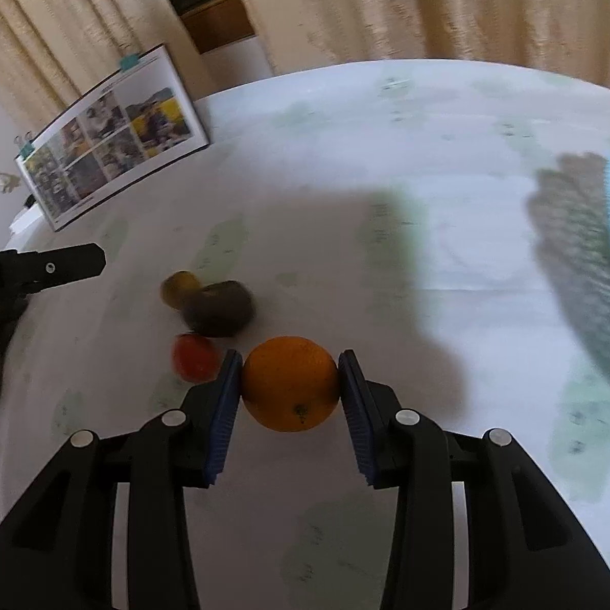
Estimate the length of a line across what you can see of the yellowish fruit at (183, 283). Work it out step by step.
Real span ≈ 2.8 cm
Edge pixels: (164, 303), (194, 273)
Apparent span = √((194 - 164)² + (303 - 273)²) = 42 px
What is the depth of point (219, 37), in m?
0.529
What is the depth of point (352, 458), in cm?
12.4
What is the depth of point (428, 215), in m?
0.182
